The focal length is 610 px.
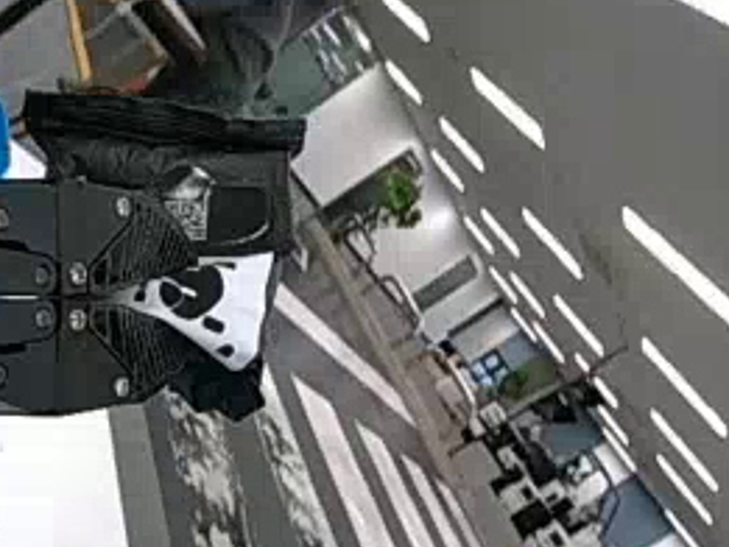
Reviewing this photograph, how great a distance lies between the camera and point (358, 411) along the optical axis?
465.7cm

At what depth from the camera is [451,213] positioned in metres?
7.539

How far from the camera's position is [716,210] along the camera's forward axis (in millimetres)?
3338

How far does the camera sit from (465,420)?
23.962ft

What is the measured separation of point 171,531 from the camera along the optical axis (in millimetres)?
1889

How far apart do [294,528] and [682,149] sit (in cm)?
282.8

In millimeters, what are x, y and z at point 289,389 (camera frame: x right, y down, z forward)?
(-446, 694, 3619)

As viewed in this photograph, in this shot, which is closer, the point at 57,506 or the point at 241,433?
the point at 57,506

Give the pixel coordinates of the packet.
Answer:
(160, 143)

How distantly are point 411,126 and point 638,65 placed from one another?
436.0 centimetres

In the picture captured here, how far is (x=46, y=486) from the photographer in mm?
492

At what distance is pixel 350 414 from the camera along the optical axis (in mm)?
4378

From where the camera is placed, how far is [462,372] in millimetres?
7422

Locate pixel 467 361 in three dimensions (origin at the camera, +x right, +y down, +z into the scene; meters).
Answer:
(1.287, 1.095, 7.464)

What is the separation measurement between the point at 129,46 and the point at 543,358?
5.674 meters

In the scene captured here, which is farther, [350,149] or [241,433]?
[350,149]

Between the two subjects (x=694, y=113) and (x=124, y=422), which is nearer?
(x=124, y=422)

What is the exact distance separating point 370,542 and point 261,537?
101.1 cm
